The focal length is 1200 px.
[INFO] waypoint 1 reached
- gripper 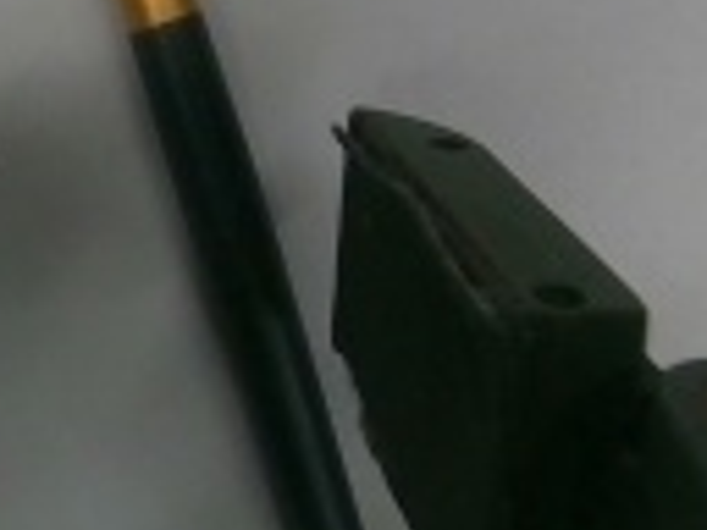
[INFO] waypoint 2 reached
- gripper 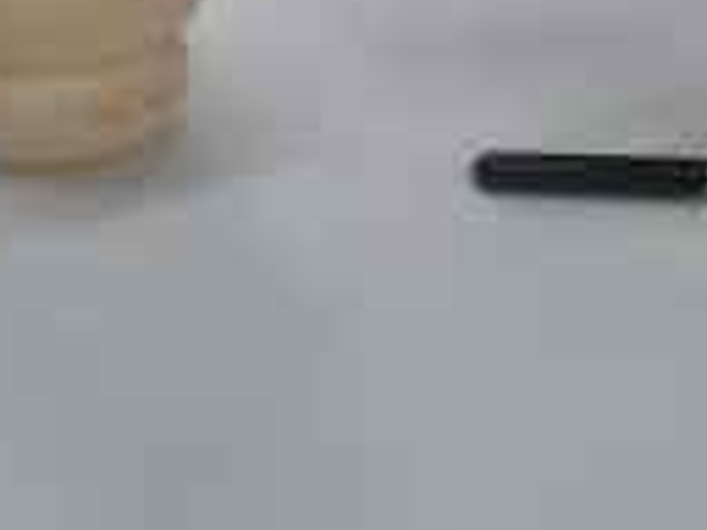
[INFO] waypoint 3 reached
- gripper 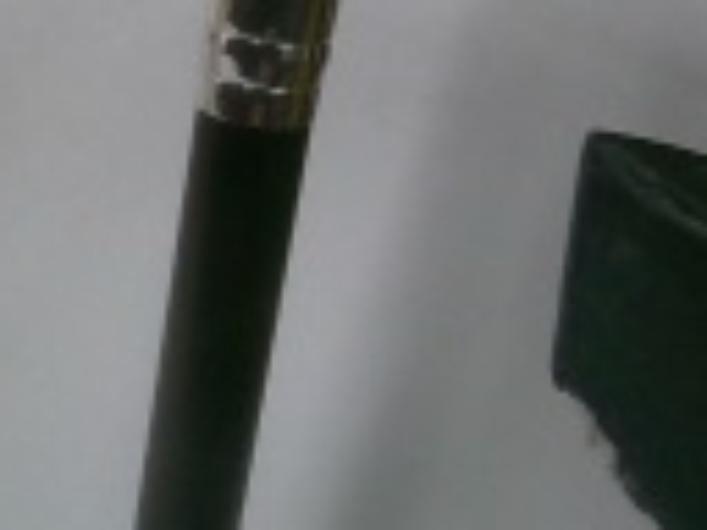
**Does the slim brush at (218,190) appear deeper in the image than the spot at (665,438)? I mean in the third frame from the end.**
yep

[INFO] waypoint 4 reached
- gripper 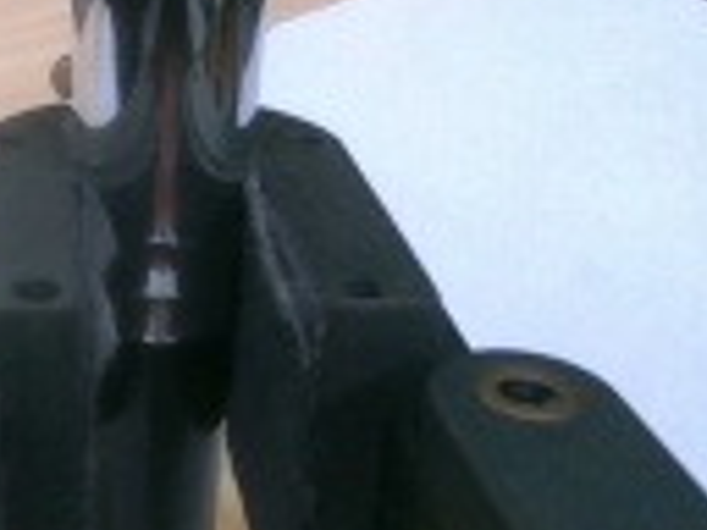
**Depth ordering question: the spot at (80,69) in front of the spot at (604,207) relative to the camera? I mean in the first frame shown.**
yep

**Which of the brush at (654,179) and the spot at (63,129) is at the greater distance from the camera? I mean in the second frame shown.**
the brush at (654,179)

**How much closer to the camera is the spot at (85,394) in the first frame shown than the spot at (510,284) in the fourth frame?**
22.8 cm

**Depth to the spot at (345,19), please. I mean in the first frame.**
12.4 cm

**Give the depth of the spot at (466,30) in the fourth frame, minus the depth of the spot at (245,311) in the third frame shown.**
33.8 cm

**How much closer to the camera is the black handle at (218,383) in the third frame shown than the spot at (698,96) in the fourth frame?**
34.3 cm

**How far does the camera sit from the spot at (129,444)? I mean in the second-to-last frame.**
23.1 cm

